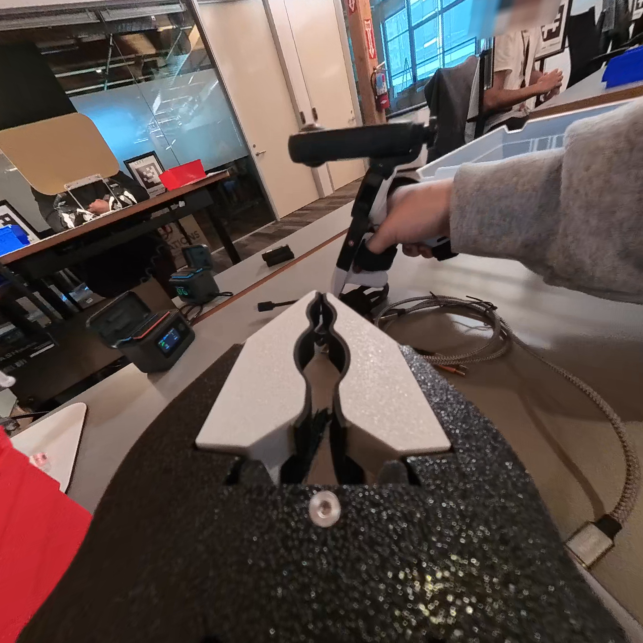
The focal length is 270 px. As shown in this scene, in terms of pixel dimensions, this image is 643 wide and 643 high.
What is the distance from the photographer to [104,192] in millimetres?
1387

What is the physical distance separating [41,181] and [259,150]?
3.193 m

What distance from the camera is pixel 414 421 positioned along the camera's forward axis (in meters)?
0.070

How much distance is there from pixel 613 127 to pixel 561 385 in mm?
153

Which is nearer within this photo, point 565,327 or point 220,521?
point 220,521

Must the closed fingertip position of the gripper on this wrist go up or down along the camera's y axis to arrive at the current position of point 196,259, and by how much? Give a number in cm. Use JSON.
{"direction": "up", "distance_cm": 10.0}

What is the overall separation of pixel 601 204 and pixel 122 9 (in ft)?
14.503

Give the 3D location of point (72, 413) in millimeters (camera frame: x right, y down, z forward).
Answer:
(-299, 110, 324)

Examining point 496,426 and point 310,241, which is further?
point 310,241

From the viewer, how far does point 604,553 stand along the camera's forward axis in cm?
11.3

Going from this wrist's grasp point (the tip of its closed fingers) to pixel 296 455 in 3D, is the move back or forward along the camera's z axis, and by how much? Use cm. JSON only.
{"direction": "forward", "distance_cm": 4.5}

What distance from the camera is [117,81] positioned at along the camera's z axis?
2.764 meters

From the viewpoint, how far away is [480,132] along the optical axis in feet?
5.396

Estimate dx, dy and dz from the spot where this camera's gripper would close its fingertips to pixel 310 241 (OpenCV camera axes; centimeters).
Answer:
(-2.4, -15.9, 44.0)

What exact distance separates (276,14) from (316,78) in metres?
0.818

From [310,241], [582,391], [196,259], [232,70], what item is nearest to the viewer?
[582,391]

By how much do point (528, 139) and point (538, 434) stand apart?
46.8cm

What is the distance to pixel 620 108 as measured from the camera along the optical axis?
0.152 meters

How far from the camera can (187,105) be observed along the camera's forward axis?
316.6 cm

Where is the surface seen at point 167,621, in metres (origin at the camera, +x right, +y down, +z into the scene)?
(-0.022, 0.042, 0.038)

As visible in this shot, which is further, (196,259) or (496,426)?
(196,259)

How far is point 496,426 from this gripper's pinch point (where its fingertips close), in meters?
0.142

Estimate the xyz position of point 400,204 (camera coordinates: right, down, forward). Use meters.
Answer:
(0.071, -0.105, 0.242)

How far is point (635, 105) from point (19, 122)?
1718 mm

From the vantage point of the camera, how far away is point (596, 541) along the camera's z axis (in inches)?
4.45

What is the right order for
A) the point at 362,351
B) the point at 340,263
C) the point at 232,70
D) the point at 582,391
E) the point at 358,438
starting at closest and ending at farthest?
the point at 358,438 → the point at 362,351 → the point at 582,391 → the point at 340,263 → the point at 232,70

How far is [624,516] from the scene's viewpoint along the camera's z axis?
0.117 metres
